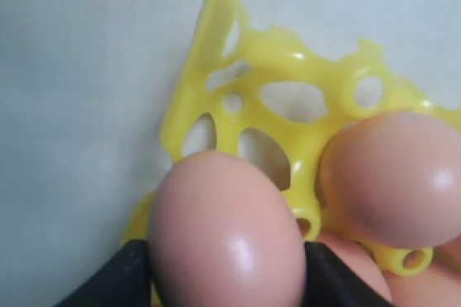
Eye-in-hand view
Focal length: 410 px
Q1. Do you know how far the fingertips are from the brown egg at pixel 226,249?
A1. roughly 0.028 m

